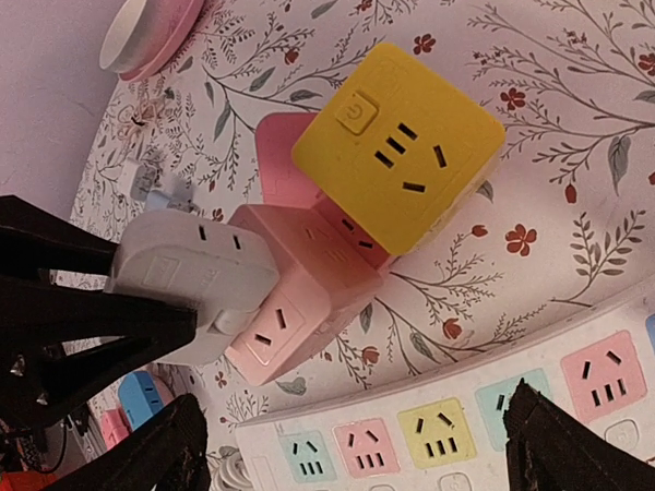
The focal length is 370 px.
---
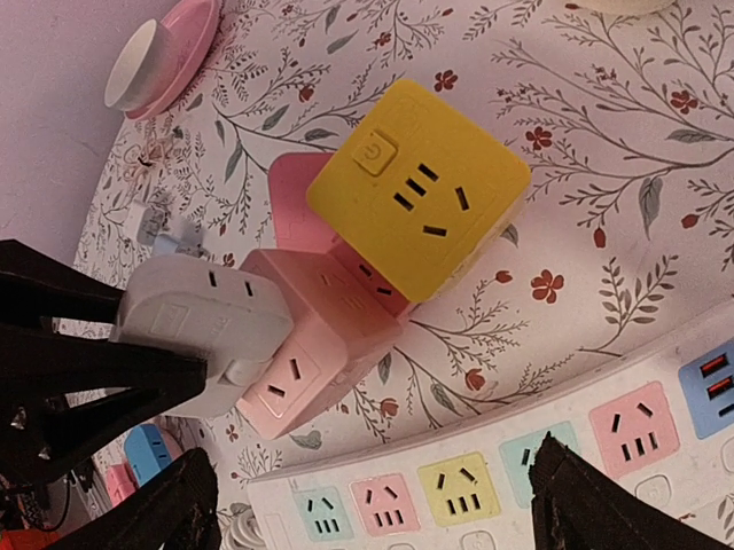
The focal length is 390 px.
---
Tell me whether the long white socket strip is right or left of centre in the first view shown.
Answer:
Right
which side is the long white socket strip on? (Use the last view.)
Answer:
Right
